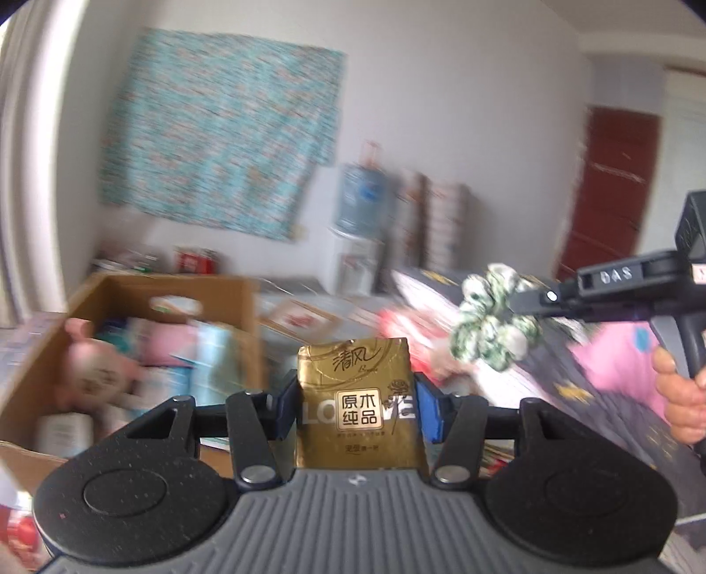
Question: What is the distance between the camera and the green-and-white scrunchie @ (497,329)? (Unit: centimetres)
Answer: About 22.2 centimetres

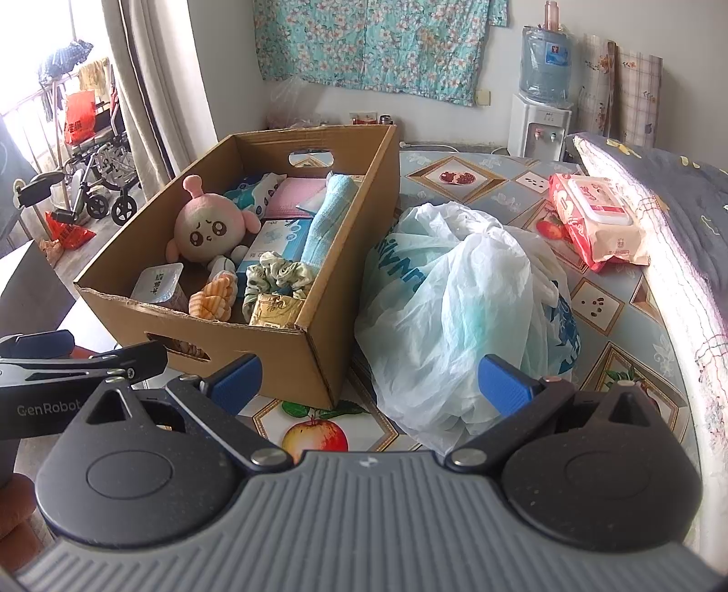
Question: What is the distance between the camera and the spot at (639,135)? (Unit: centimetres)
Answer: About 125.8 centimetres

